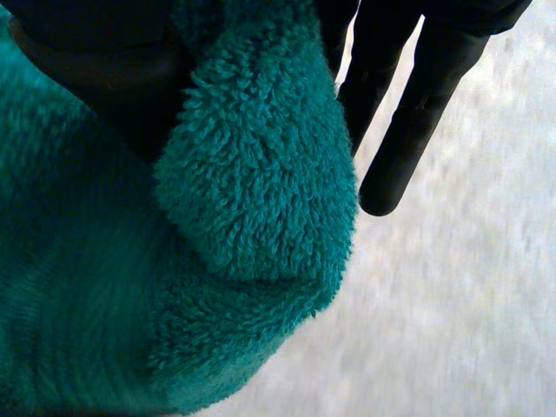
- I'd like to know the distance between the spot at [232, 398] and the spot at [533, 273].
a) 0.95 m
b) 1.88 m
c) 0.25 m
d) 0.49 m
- d
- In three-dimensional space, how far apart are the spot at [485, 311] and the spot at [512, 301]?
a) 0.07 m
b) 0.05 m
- b
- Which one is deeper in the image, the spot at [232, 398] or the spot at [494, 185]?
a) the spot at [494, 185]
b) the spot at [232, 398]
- a
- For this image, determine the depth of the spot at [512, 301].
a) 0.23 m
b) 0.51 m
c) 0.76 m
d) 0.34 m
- b
